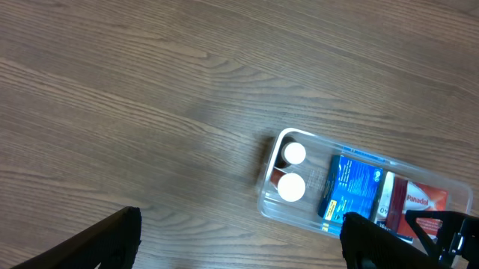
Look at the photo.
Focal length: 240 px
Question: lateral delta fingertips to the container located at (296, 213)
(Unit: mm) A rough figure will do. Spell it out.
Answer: Right one hundred one millimetres

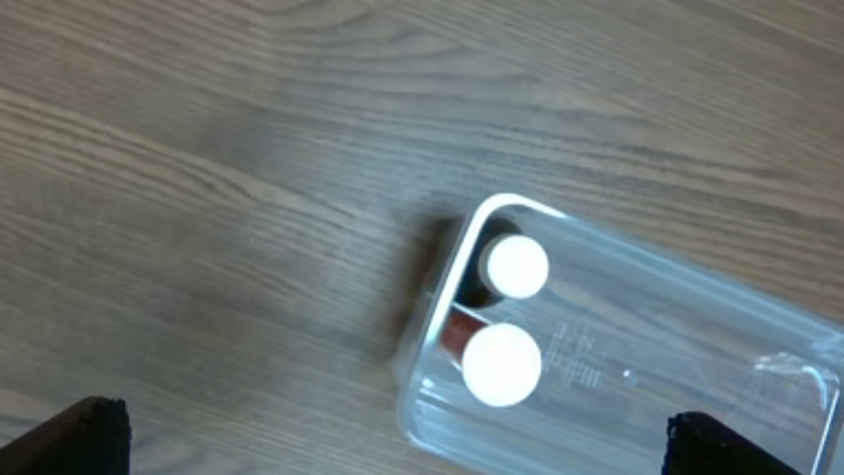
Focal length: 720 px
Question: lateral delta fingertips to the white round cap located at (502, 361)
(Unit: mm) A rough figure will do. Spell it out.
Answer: Right forty-five millimetres

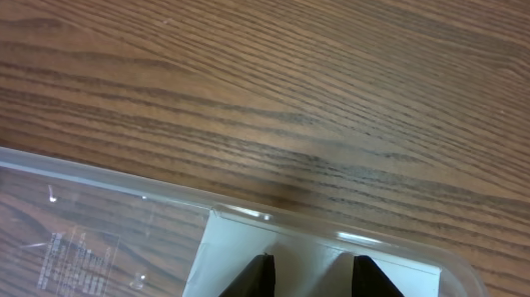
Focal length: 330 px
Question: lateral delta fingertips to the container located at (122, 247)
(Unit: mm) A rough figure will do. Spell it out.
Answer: Left one hundred nineteen millimetres

